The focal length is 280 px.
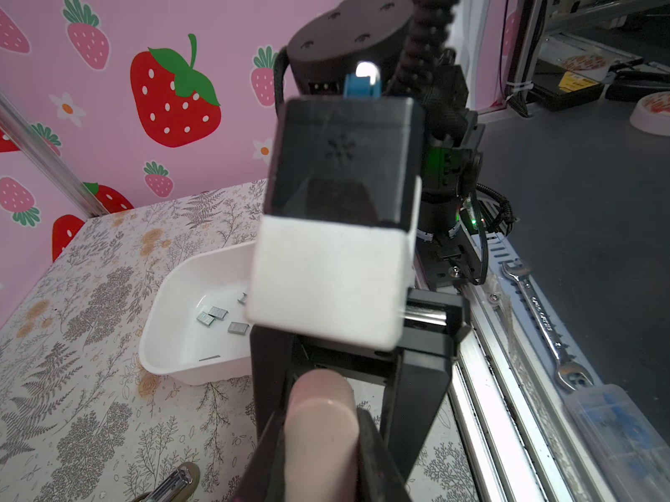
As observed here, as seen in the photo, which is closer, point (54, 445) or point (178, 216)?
point (54, 445)

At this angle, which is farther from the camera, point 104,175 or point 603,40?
point 603,40

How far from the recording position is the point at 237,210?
1.872 feet

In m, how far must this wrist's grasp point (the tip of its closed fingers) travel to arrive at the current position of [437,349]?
0.053

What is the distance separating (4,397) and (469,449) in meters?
0.606

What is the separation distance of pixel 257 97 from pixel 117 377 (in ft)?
1.698

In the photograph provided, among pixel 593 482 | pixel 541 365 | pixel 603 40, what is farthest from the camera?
pixel 603 40

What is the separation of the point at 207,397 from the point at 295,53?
13.42 inches

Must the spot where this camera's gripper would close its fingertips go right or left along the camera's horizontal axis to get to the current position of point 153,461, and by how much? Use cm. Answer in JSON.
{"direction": "left", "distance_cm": 19.1}

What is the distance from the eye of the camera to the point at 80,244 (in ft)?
1.979

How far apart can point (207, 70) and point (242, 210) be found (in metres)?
0.254

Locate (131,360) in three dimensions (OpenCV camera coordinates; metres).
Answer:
(-0.284, 0.143, 0.374)

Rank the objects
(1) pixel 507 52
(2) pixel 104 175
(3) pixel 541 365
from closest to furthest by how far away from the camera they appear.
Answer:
(3) pixel 541 365, (1) pixel 507 52, (2) pixel 104 175

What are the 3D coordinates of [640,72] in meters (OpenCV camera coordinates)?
(0.565, -0.309, 0.564)

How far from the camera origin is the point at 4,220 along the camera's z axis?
0.532 metres

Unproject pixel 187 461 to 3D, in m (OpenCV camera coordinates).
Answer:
(-0.154, 0.206, 0.279)

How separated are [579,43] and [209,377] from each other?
1.052m

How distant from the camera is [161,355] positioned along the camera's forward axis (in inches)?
12.68

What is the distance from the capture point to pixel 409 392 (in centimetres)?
10.8

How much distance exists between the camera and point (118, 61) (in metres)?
0.517

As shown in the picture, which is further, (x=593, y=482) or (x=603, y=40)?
(x=603, y=40)

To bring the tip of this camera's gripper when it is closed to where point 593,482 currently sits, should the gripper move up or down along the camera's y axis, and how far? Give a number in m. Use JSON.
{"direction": "down", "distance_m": 0.116}

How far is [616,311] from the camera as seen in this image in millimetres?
306

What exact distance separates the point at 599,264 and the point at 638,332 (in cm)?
8.3

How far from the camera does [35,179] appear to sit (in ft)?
1.973

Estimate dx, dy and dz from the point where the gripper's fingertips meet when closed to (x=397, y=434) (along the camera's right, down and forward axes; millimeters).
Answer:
(29, 11, 14)

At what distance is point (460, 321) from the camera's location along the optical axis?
123 mm
